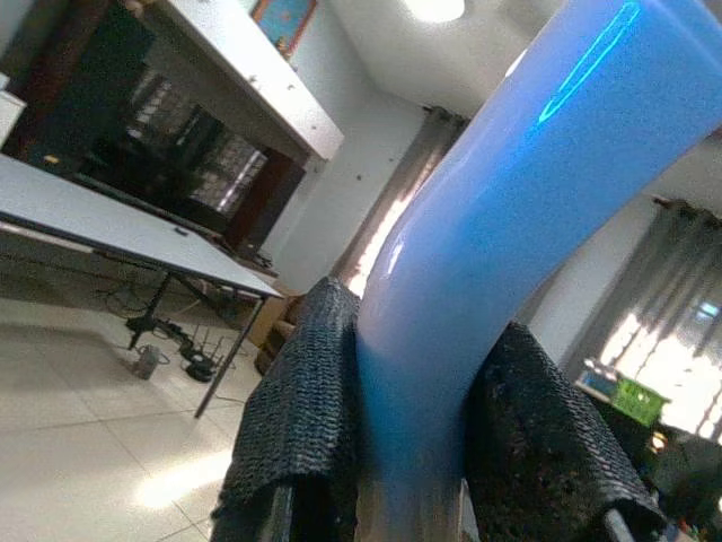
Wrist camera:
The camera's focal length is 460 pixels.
Question: Is a blue dustpan handle in the frame?
Answer: yes

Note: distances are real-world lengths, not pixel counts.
Question: The spot at pixel column 553, row 383 from the spot at pixel column 565, row 238, distance?
Answer: 0.8 inches

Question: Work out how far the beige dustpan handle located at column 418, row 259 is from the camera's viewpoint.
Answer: not in this picture

